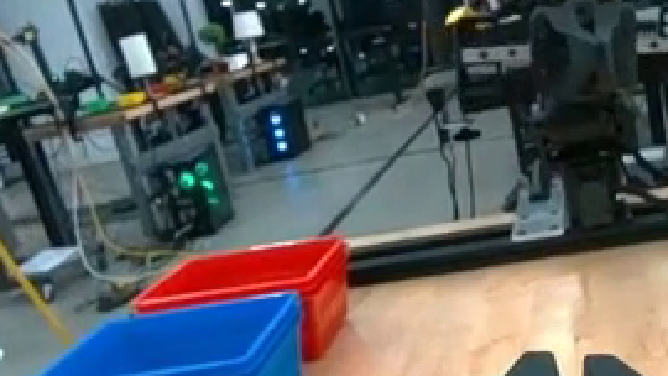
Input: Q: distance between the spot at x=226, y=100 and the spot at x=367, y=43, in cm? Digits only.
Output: 94.2
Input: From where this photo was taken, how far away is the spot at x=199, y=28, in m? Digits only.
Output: 5.344
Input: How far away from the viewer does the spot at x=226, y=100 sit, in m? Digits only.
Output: 5.202
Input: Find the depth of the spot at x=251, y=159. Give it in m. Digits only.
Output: 5.393
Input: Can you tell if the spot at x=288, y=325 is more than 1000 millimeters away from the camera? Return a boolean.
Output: false
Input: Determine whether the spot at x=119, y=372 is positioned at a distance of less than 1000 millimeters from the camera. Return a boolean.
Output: true
